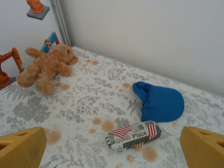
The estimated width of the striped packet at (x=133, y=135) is 6.2 cm.
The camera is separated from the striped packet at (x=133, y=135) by 38.5 cm.
